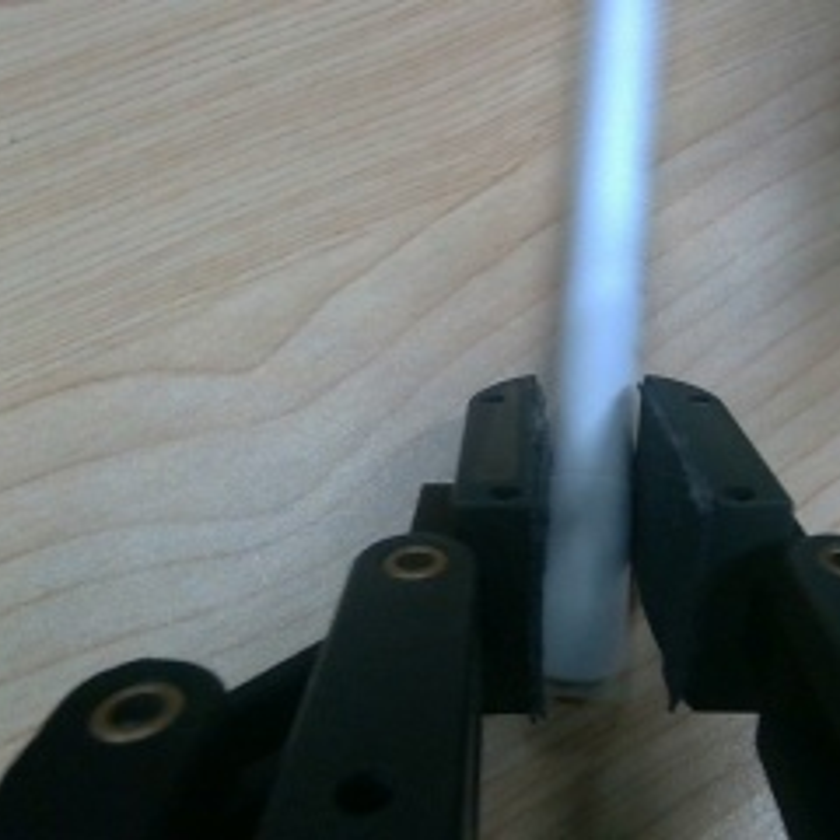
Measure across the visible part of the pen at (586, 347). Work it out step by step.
Actual size ≈ 1.1 cm
Edge pixels: (557, 346), (638, 351)
Apparent size = √((638 - 557)² + (351 - 346)²) = 81 px
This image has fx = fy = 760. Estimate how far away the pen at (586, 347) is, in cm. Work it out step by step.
Distance from the camera = focal length × actual size / apparent size = 760 × 1.1 / 81 = 10.3 cm
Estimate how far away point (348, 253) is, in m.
0.13
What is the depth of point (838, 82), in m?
0.14
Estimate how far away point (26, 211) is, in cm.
14.1
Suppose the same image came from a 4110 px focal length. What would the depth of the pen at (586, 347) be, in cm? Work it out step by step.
Distance from the camera = focal length × actual size / apparent size = 4110 × 1.1 / 81 = 55.8 cm
